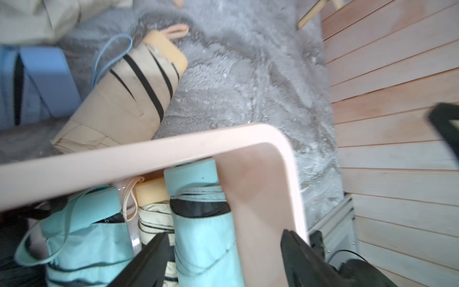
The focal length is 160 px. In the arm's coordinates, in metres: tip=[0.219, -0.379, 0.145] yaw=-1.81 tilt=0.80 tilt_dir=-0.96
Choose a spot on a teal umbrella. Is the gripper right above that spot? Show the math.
Teal umbrella: at (202, 248)
Where the gripper would land: (194, 216)
Gap right in the picture ≈ 0.007 m
Gap up in the picture ≈ -0.024 m
Picture right, in the arm's axes = (cos(yaw), sin(yaw)) = (cos(-1.81), sin(-1.81)) = (-0.237, -0.972)
Picture up, in the arm's axes = (-sin(yaw), cos(yaw)) = (0.972, -0.237)
Move = gap right × picture right + gap up × picture up = 0.007 × (-0.237, -0.972) + (-0.024) × (0.972, -0.237) = (-0.025, -0.001) m
New position = tip + move = (0.219, -0.379) + (-0.025, -0.001) = (0.194, -0.380) m
Length of the move = √((-0.025)² + (-0.001)²) = 0.025 m
Lined up (within 0.02 m)? 0.025 ≥ 0.02, so no
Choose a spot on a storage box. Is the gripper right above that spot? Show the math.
Storage box: at (173, 149)
Where the gripper would land: (194, 216)
Gap right in the picture ≈ -0.035 m
Gap up in the picture ≈ 0.047 m
Picture right, in the arm's axes = (cos(yaw), sin(yaw)) = (cos(-1.81), sin(-1.81)) = (-0.237, -0.972)
Picture up, in the arm's axes = (-sin(yaw), cos(yaw)) = (0.972, -0.237)
Move = gap right × picture right + gap up × picture up = -0.035 × (-0.237, -0.972) + 0.047 × (0.972, -0.237) = (0.054, 0.023) m
New position = tip + move = (0.219, -0.379) + (0.054, 0.023) = (0.273, -0.356) m
Length of the move = √(0.054² + 0.023²) = 0.059 m
Lined up (within 0.02 m)? 0.059 ≥ 0.02, so no
